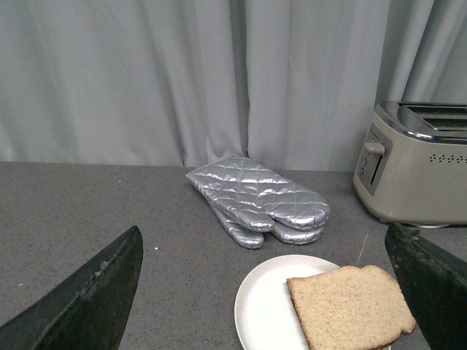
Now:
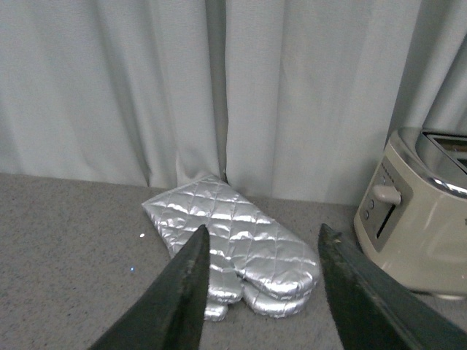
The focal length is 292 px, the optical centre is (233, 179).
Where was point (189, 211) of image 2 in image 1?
[223, 178]
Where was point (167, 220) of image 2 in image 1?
[208, 184]
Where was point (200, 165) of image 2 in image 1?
[226, 145]
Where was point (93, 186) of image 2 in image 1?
[140, 168]
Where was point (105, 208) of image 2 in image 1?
[153, 183]
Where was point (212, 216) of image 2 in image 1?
[242, 181]
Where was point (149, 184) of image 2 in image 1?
[185, 164]
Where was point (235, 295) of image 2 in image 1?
[270, 225]
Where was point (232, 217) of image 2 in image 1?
[257, 181]
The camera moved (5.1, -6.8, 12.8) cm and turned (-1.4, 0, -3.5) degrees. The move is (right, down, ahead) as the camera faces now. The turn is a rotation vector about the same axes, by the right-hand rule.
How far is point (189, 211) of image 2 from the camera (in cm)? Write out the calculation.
In image 1: (223, 178)
Lens distortion: small
Corrected for the turn = (223, 178) rotated by (1.4, 0, 3.5) degrees = (223, 170)
Parallax in y = 170 − 211 = -41 px
Pixels from centre = 170 − 179 = -9 px
Depth = (focal length × move down − pixels from centre × move ahead) / parallax = (292 × (-6.8) − (-9) × 12.8) / (-41) = (-1985.6 − (-115.2)) / (-41) = -1870.4 / (-41) = 45.6 cm
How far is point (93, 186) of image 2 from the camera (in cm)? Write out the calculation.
In image 1: (140, 168)
Lens distortion: small
Corrected for the turn = (140, 168) rotated by (1.4, 0, 3.5) degrees = (141, 155)
Parallax in x = 141 − 93 = 48 px
Pixels from centre = 141 − 233 = -92 px
Depth = (focal length × move right − pixels from centre × move ahead) / parallax = (292 × 5.1 − (-92) × 12.8) / 48 = (1489.2 − (-1177.6)) / 48 = 2666.8 / 48 = 55.6 cm
